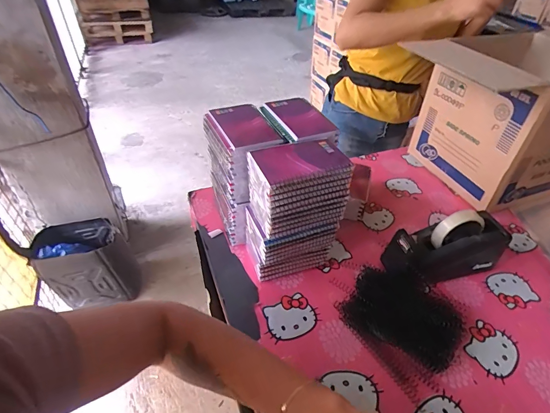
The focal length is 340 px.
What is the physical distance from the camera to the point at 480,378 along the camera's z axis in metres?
0.477

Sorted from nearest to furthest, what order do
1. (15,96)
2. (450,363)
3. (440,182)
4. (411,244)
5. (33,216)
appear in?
(450,363), (411,244), (440,182), (15,96), (33,216)

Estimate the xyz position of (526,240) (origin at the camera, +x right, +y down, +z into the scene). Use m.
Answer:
(0.538, 0.072, 0.694)

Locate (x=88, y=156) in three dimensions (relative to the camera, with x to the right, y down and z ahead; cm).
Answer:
(-74.3, -19.8, 139.9)

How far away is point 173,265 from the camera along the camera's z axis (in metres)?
1.786

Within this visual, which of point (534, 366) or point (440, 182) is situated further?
point (440, 182)

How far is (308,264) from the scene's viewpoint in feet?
1.987

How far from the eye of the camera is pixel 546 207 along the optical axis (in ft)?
2.872

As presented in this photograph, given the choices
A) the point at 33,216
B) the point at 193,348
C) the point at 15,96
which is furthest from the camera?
the point at 33,216

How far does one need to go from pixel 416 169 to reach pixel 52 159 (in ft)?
4.313

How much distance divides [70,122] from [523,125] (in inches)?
55.56

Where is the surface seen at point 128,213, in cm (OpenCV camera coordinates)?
(-87.9, 4.1, 209.9)

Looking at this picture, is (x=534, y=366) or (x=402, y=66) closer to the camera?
(x=534, y=366)

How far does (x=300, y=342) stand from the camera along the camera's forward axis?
517mm

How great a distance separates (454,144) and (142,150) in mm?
2364

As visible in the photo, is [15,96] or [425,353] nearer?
[425,353]

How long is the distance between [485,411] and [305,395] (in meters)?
0.296

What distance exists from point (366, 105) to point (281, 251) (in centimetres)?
66.7

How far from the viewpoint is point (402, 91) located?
1.020 meters

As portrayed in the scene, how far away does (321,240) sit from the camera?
0.570 metres

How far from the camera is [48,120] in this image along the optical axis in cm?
124.9

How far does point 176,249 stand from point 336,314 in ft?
4.704

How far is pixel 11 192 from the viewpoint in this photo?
140.5cm
